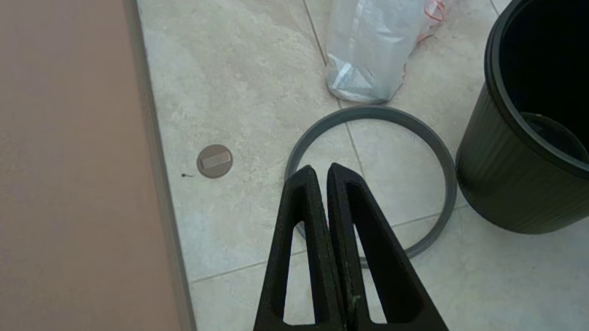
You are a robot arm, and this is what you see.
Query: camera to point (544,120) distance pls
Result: About 27.4 inches
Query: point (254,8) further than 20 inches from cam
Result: Yes
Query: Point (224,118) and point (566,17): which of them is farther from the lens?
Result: Point (224,118)
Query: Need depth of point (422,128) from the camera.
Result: About 28.2 inches
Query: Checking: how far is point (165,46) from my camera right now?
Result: About 32.1 inches
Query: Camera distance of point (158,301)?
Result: About 22.2 inches
